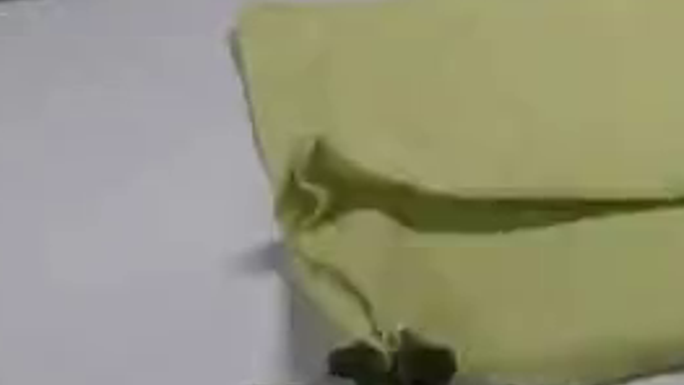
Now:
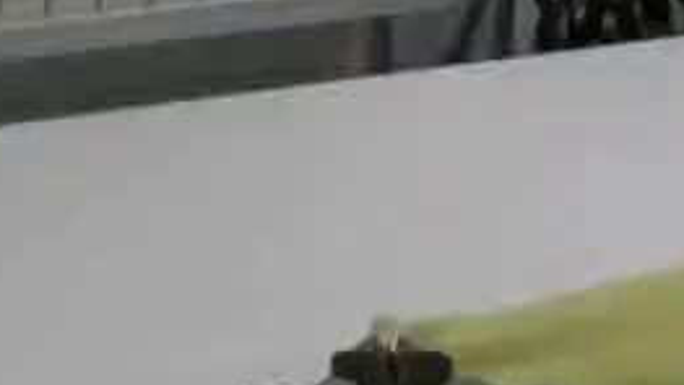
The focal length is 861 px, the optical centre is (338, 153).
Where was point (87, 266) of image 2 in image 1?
[37, 117]
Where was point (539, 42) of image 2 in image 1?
out of view
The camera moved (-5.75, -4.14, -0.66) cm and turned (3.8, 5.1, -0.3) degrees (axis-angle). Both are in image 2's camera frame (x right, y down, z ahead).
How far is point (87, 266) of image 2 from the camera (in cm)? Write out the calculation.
In image 1: (37, 117)
Lens distortion: small
With the camera's turn undone = (37, 117) rotated by (-3.8, -5.1, 0.3) degrees = (-52, 172)
Shift in x = -52 - 87 = -139 px
Pixels from centre = -52 - 338 = -390 px
Depth = (focal length × move right - pixels from centre × move ahead) / shift = (861 × (-5.75) - (-390) × (-0.66)) / (-139) = (-4950.75 - 257.4) / (-139) = -5208.15 / (-139) = 37.5 cm
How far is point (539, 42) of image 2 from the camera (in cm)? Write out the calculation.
In image 1: out of view, so can't triangulate
Depth ≈ 127.5 cm
